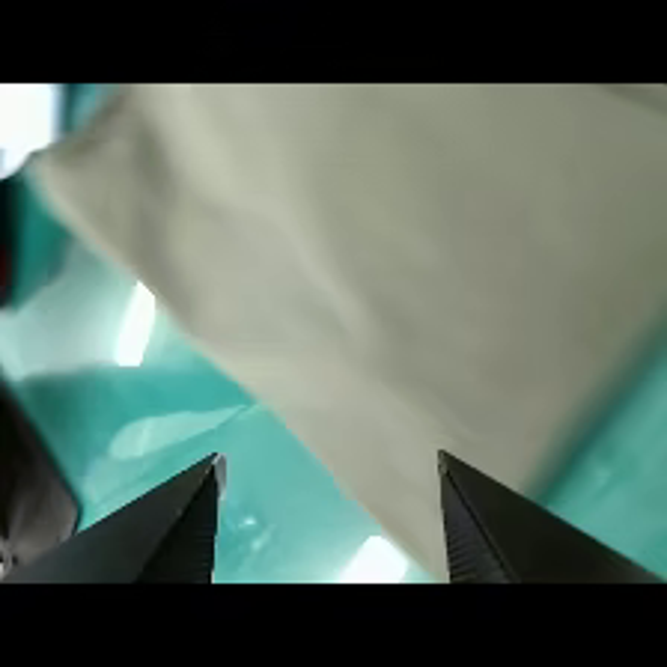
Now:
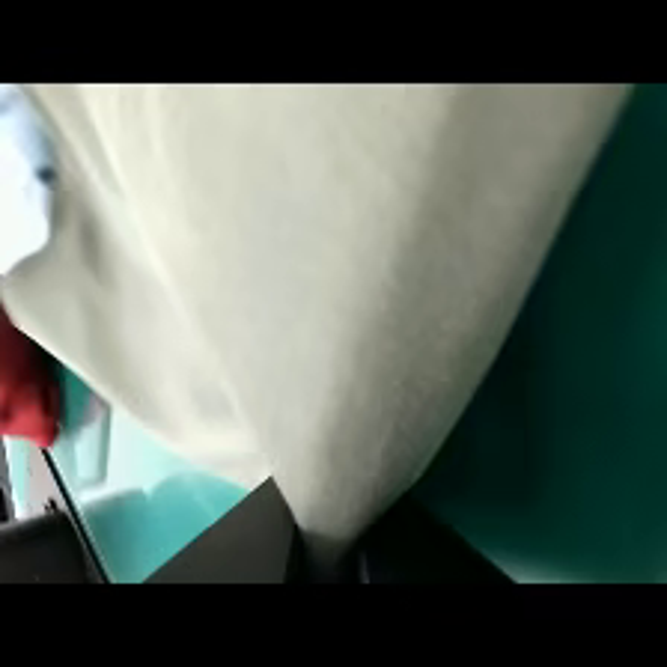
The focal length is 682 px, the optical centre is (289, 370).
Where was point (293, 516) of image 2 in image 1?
on the gripper
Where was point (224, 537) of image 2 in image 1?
on the gripper
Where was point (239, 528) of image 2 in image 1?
on the gripper
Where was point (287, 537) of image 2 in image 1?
on the gripper
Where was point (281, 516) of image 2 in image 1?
on the gripper
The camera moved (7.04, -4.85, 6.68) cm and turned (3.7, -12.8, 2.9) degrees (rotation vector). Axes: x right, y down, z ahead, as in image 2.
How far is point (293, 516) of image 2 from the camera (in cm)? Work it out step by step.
Match in image 1: it moves with the camera, so can't triangulate
Estimated depth ≈ 13.1 cm
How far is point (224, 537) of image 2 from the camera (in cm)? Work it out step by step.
Match in image 1: it moves with the camera, so can't triangulate
Estimated depth ≈ 11.8 cm
